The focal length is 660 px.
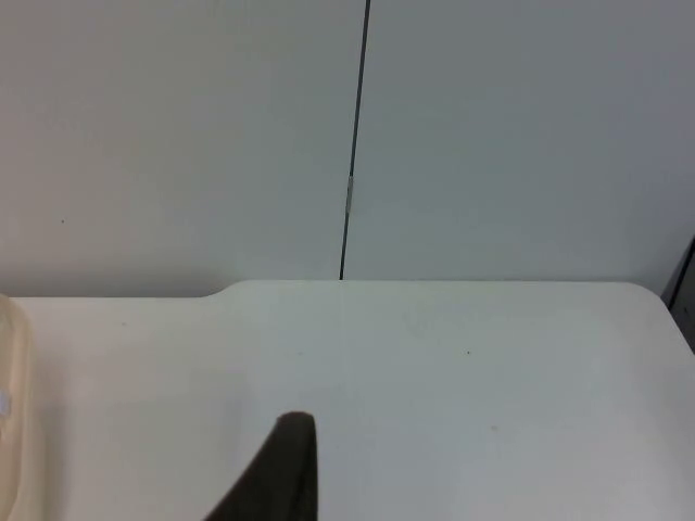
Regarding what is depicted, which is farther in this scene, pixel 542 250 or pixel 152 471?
pixel 542 250

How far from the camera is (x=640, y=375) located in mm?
697

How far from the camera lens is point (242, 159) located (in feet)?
2.137

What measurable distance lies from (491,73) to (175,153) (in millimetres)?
307

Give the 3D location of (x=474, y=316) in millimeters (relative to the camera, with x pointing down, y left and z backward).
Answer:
(42, -144, -746)

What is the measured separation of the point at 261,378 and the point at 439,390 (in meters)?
0.177

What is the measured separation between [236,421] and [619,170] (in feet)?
1.549

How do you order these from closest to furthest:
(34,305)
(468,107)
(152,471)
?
(152,471), (468,107), (34,305)

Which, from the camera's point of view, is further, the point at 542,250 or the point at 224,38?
the point at 542,250

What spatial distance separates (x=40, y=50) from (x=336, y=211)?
0.310 meters

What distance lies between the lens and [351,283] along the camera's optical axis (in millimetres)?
774

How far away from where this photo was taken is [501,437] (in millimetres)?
620

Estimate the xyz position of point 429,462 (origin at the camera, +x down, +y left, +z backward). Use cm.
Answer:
(16.4, -7.4, -59.3)

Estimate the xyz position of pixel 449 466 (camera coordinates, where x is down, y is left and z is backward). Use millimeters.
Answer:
(167, -92, -592)

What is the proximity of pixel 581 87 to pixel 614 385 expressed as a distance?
0.985 ft

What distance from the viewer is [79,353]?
66.0 cm

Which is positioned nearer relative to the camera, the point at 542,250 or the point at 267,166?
the point at 267,166

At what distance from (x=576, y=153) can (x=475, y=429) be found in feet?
0.987

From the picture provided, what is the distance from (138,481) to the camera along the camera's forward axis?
0.558 m

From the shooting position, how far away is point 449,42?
585 millimetres

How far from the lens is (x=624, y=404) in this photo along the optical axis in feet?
2.182

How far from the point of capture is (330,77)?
60.0 centimetres

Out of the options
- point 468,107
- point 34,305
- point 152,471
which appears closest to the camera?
point 152,471
